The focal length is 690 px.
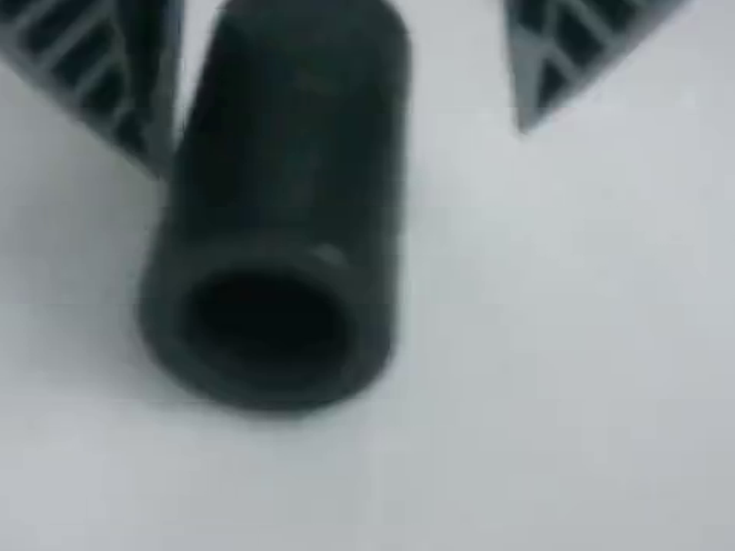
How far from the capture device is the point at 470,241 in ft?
0.519

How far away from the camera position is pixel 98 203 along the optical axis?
0.518ft

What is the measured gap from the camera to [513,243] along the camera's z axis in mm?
159

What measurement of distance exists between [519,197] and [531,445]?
58mm

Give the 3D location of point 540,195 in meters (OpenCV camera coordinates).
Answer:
(0.039, -0.018, 0.158)

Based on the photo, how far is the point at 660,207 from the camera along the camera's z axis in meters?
0.159

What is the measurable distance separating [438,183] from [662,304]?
0.057 meters

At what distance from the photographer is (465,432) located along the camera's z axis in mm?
165

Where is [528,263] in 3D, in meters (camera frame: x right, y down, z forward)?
(0.036, -0.003, 0.159)

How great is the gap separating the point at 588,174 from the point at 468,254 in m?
0.033

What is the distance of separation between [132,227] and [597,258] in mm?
106

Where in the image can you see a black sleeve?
(275, 270)

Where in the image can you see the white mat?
(663, 393)

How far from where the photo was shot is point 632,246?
15.9cm

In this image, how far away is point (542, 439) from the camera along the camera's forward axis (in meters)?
0.165

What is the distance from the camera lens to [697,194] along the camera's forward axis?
0.520 ft
